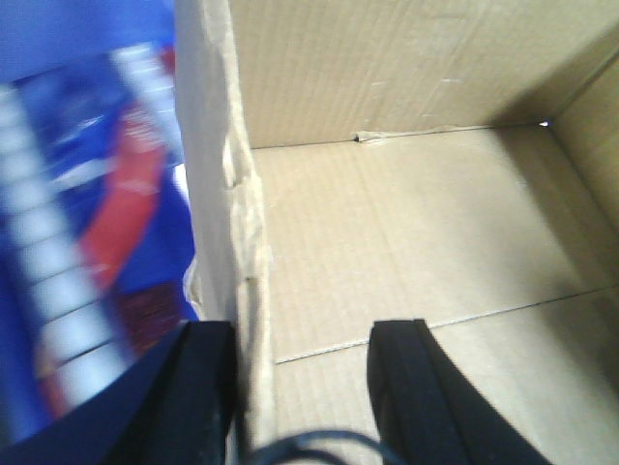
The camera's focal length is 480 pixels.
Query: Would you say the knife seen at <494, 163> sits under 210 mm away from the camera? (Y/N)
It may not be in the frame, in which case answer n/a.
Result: n/a
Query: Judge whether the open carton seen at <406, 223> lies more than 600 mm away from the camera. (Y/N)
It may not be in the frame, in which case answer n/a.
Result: N.
